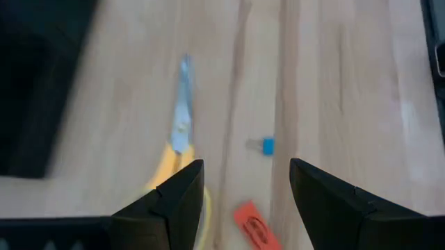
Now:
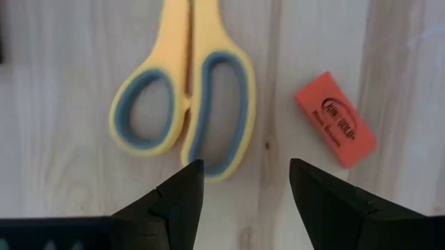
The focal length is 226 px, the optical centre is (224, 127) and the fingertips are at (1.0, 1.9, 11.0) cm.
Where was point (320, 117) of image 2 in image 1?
[246, 228]
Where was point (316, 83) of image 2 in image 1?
[244, 207]
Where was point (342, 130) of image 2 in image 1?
[260, 237]
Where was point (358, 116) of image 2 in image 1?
[269, 228]
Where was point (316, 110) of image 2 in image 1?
[244, 224]
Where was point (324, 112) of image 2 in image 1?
[249, 225]
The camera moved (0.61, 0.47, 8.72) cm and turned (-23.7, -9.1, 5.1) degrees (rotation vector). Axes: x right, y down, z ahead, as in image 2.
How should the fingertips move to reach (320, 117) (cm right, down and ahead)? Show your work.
Match in image 1: (246, 228)
Lens distortion: small
With the camera's turn undone = (246, 228) rotated by (23.7, 9.1, -5.1) degrees = (284, 126)
Parallax in x = 284 - 320 = -36 px
Pixels from centre = 284 - 224 = 60 px
Depth = (focal length * move right - pixels from centre * move ahead) / parallax = (226 * 0.61 - 60 * 8.72) / (-36) = (137.86 - 523.2) / (-36) = -385.34 / (-36) = 10.7 cm
Right of the camera = (x - centre x) * depth / focal length = (320 - 224) * 10.7 / 226 = 4.5 cm
Down from the camera = (y - centre y) * depth / focal length = (117 - 127) * 10.7 / 226 = -0.5 cm
From the fingertips = (right, down, depth) - fingertips = (4.5, -0.5, 10.7) - (1.0, 1.9, 11.0) = (3.5, -2.4, -0.3) cm
Between the fingers? no
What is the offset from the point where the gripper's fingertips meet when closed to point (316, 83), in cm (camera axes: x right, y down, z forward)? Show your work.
Match in image 1: (244, 207)
Lens distortion: small
With the camera's turn undone = (244, 207) rotated by (23.7, 9.1, -5.1) degrees = (282, 108)
Parallax in x = 282 - 316 = -34 px
Pixels from centre = 282 - 224 = 58 px
Depth = (focal length * move right - pixels from centre * move ahead) / parallax = (226 * 0.61 - 58 * 8.72) / (-34) = (137.86 - 505.76) / (-34) = -367.9 / (-34) = 10.8 cm
Right of the camera = (x - centre x) * depth / focal length = (316 - 224) * 10.8 / 226 = 4.4 cm
Down from the camera = (y - centre y) * depth / focal length = (83 - 127) * 10.8 / 226 = -2.1 cm
From the fingertips = (right, down, depth) - fingertips = (4.4, -2.1, 10.8) - (1.0, 1.9, 11.0) = (3.4, -4.0, -0.2) cm
Between the fingers? no
